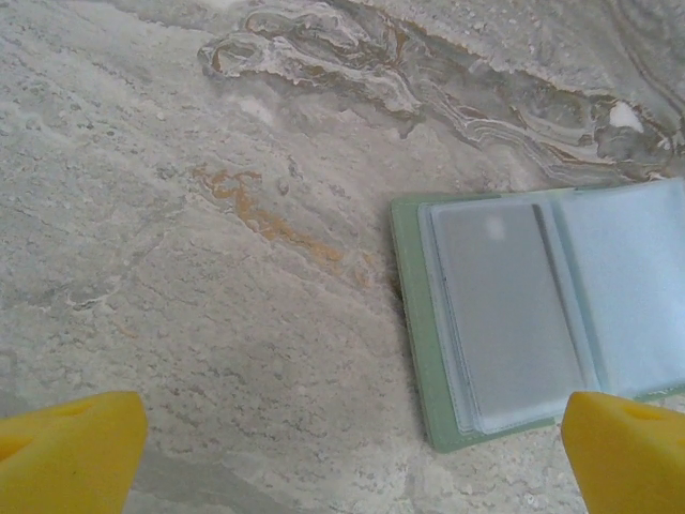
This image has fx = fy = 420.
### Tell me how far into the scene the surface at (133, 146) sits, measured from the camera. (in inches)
That's 6.7in.

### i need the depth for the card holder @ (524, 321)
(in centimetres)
It's 18.0cm away.

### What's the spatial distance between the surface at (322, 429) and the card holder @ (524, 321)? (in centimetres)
Estimated: 9.6cm.

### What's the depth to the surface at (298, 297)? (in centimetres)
17.0cm, roughly.

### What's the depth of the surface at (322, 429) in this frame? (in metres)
Approximately 0.160m.

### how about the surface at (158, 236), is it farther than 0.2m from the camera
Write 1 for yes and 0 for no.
0

